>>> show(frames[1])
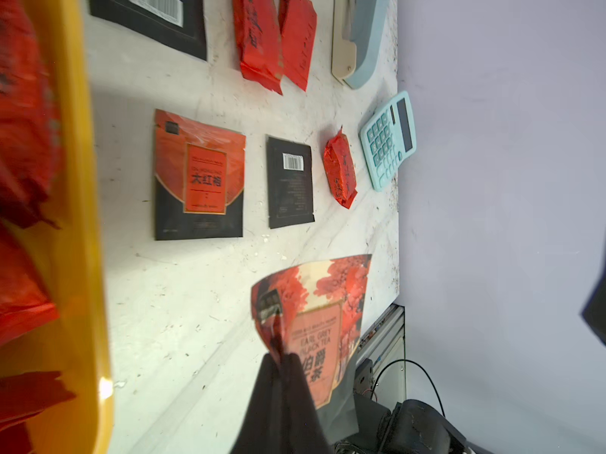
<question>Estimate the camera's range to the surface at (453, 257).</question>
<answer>57.7 centimeters</answer>
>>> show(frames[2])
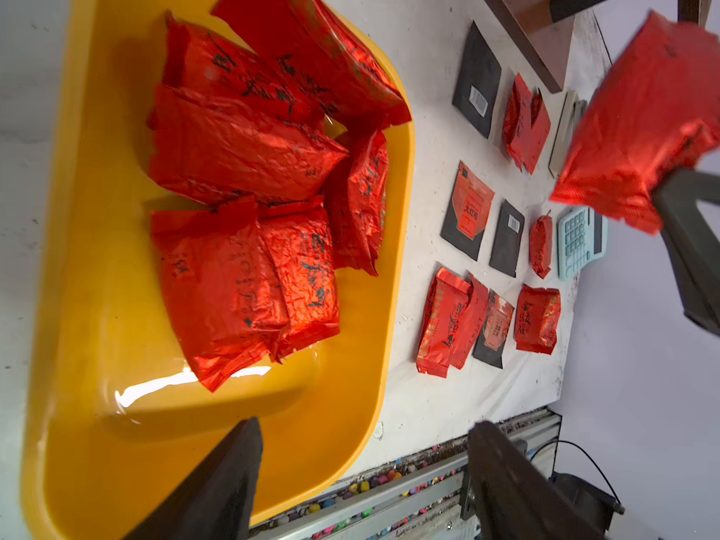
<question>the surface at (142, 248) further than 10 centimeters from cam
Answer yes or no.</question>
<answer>Yes</answer>
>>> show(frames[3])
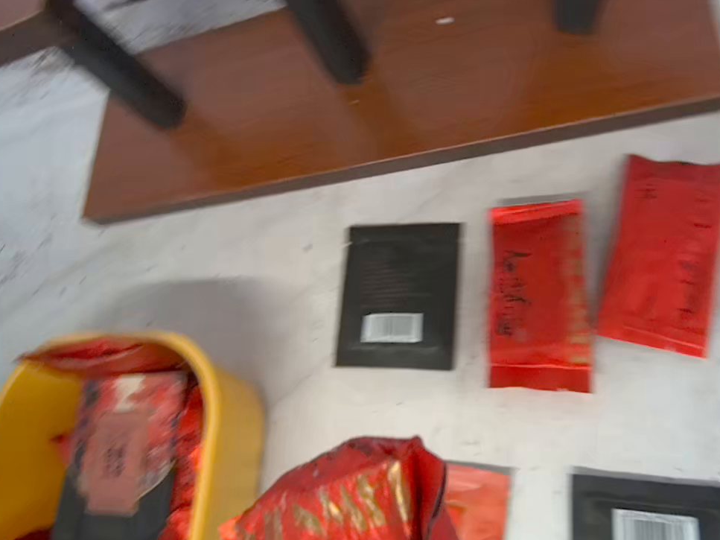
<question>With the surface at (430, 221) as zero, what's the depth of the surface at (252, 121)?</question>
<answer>7.1 centimeters</answer>
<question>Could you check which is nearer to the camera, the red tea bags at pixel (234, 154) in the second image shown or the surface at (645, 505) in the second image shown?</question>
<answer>The red tea bags at pixel (234, 154) in the second image shown</answer>
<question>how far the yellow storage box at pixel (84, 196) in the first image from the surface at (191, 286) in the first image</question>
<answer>12.2 centimeters</answer>
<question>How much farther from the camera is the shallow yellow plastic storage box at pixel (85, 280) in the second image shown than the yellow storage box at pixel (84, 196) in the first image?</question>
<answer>5.6 centimeters</answer>
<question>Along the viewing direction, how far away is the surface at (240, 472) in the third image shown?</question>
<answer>28.8 centimeters</answer>
